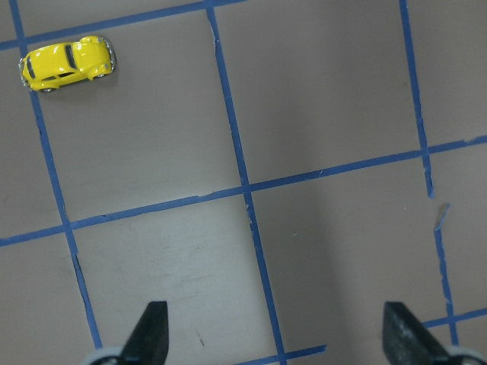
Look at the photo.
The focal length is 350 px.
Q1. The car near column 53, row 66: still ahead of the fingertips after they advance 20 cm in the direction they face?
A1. yes

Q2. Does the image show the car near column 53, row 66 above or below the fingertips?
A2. above

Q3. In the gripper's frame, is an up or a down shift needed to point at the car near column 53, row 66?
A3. up

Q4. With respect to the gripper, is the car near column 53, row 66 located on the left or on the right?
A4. left

